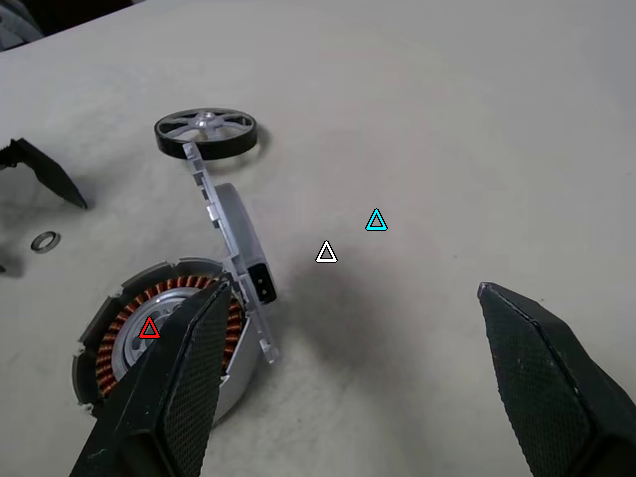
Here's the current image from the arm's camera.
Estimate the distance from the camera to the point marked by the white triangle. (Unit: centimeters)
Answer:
22.8 centimeters.
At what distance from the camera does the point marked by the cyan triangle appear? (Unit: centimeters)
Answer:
23.9 centimeters.
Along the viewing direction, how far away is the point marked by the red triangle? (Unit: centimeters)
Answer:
15.7 centimeters.
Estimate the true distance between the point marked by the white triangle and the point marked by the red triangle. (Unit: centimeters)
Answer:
10.6 centimeters.
